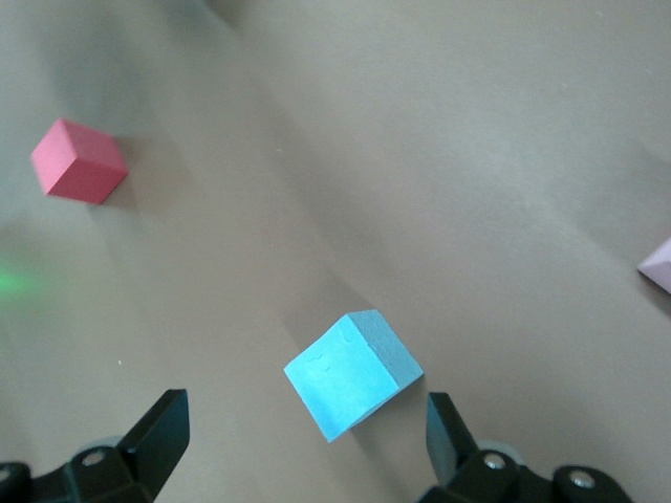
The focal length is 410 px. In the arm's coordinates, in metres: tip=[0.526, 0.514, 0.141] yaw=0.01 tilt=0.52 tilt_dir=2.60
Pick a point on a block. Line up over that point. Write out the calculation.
Block: at (358, 366)
Spot straight below the gripper: (387, 369)
Error right in the picture: about -0.018 m
Error up in the picture: about 0.001 m
Picture right, in the arm's axes = (cos(yaw), sin(yaw)) = (cos(0.01), sin(0.01)) = (1.000, 0.010)
Picture up, in the arm's axes = (-sin(yaw), cos(yaw)) = (-0.010, 1.000)
Move = error right * picture right + error up * picture up = -0.018 * (1.000, 0.010) + 0.001 * (-0.010, 1.000) = (-0.018, 0.001) m
Goal = tip + move = (0.526, 0.514) + (-0.018, 0.001) = (0.508, 0.515) m
Length of the move = sqrt((-0.018)^2 + 0.001^2) = 0.018 m
Lined up before the move (within 0.02 m)? 0.018 < 0.02, so yes
